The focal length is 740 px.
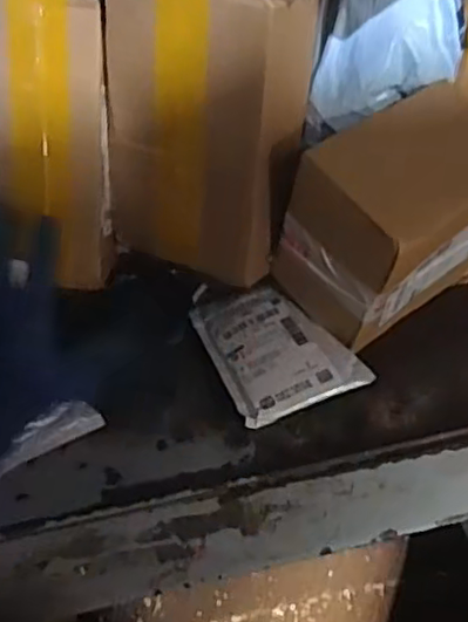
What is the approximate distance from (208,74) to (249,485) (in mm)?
319

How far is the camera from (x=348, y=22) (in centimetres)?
63.0

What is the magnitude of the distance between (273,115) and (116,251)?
0.23m

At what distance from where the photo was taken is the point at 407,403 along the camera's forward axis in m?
0.59

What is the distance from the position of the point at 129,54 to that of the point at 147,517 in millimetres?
369

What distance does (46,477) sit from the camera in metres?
0.59

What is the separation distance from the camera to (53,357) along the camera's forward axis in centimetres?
53.3

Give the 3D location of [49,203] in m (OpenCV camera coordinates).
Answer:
(-0.155, -0.091, 0.637)

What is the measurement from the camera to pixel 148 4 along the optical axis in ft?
1.90

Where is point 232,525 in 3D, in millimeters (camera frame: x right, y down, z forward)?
(0, 160, 544)

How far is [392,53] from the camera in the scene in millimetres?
613

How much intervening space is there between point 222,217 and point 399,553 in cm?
88.9

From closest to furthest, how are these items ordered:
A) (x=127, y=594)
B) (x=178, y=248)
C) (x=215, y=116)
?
(x=127, y=594) < (x=215, y=116) < (x=178, y=248)

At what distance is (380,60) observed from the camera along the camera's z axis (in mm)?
613

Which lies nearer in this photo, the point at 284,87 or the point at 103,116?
the point at 284,87

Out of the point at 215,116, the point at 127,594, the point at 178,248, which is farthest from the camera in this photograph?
the point at 178,248

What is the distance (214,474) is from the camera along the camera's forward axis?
567 millimetres

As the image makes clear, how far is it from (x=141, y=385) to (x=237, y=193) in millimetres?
191

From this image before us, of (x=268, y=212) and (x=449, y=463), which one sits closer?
(x=449, y=463)

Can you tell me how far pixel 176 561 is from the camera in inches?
21.31

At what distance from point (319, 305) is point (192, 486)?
0.632 feet

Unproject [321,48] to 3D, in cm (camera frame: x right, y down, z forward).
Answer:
(7.7, -22.6, 63.7)
